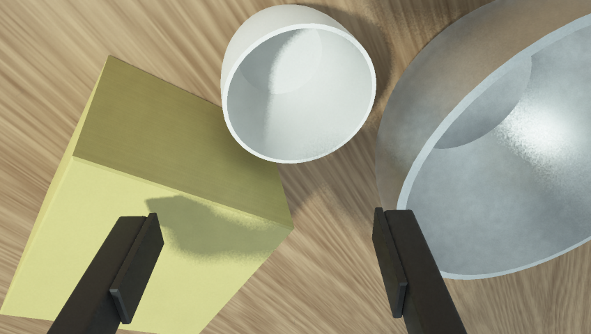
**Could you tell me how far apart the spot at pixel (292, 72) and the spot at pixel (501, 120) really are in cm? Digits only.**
14

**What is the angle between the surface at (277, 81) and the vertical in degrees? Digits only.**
90

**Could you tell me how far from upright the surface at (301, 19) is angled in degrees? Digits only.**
1

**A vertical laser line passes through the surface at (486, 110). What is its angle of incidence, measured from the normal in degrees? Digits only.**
0

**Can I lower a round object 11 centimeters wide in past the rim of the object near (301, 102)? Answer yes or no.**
No.

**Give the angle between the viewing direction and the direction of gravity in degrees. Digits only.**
41

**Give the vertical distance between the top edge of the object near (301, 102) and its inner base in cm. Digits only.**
4

